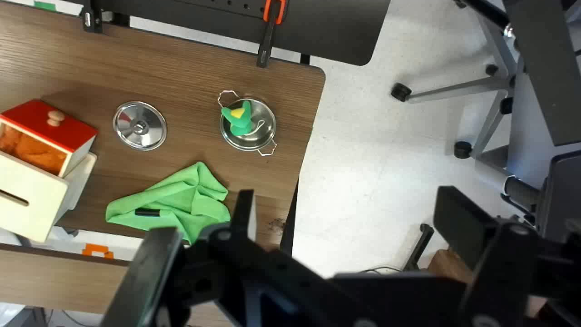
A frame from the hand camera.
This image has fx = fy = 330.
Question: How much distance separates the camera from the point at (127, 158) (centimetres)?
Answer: 65.4 centimetres

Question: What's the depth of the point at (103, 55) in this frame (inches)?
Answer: 21.7 inches

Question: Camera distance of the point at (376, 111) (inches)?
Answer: 51.7 inches

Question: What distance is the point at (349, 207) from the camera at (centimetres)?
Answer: 154.0 centimetres

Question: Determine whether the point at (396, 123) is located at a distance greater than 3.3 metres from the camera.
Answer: Nope

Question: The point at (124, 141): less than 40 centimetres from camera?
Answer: Nope

